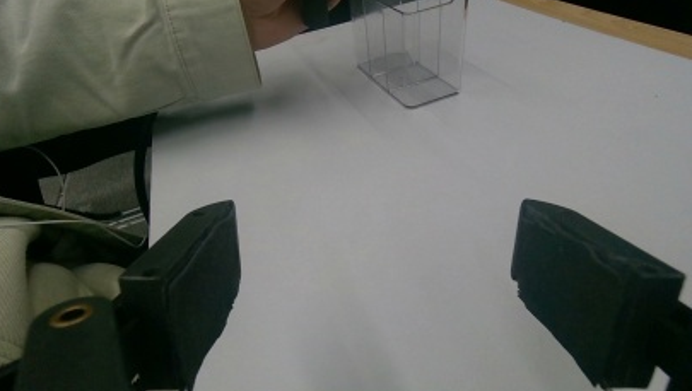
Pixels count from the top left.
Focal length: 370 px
How far off is point (187,366) from whoever took this picture? 6.8cm.
Give me the range from the camera to point (310,67). 44.7cm.
Judge whether point (14,333) lies more than 10cm away from the camera. Yes.
dist point (14,333) to point (619,345)? 28.2cm.
Which sits closer to the camera, point (482,304) or point (110,46), in this frame? Point (482,304).
What's the z-distance of point (393,181) from the camera? 27.8cm.
